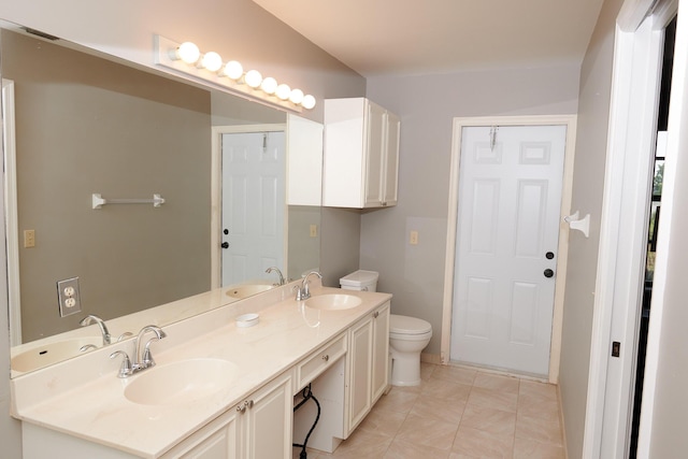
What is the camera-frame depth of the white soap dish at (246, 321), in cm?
230.1
